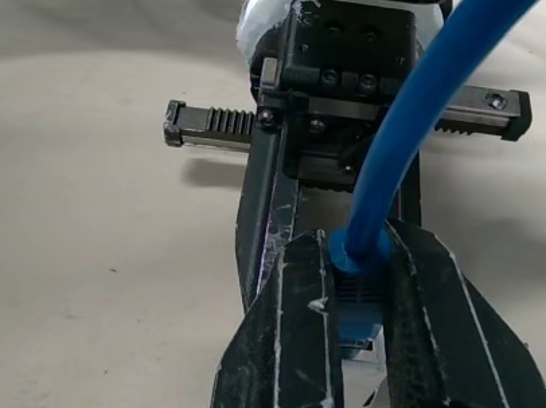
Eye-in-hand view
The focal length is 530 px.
> Estimate the camera's range to the point at (199, 317).
about 5.5 in
> Of the point at (71, 39) and the point at (506, 341), which lies nearer to the camera?
the point at (506, 341)
> Work out how much farther the point at (63, 73) lies from the camera than the point at (132, 364) does.
about 3.0 in
> Distance, the point at (506, 341) to the point at (71, 39)?
about 8.5 in
> Which is more close to camera, the point at (53, 22) or the point at (301, 85)?
the point at (301, 85)
> How far does the point at (199, 317) sit from the point at (132, 364)?
about 0.8 in
